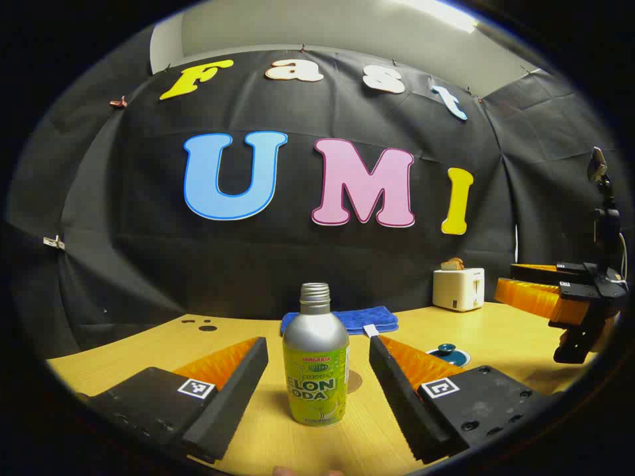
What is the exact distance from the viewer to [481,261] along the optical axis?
682mm

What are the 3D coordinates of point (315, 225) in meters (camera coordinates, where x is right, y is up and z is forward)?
(-0.007, 0.042, 0.599)

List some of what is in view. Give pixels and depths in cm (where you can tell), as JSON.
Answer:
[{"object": "green label", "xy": [316, 360], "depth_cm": 15.7}, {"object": "yellow wooden bench", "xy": [491, 330]}, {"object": "round brown coaster", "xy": [354, 381], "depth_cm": 24.6}]

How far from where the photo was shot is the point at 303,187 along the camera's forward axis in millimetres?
598

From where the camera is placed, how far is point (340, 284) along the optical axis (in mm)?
616

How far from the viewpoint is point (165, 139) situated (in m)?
0.57

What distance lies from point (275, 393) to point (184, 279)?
50.4cm

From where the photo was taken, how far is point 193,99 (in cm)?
59.1

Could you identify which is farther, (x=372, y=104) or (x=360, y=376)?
(x=372, y=104)

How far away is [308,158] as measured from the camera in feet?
1.98

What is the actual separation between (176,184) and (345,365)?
71.7 centimetres

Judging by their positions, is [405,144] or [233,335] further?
[405,144]

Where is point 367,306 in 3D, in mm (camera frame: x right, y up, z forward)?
(160, -249, 634)

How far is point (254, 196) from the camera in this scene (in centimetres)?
57.7

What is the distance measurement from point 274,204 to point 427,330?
22.41 inches

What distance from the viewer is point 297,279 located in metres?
0.59

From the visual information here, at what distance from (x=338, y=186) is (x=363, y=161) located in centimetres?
13.2
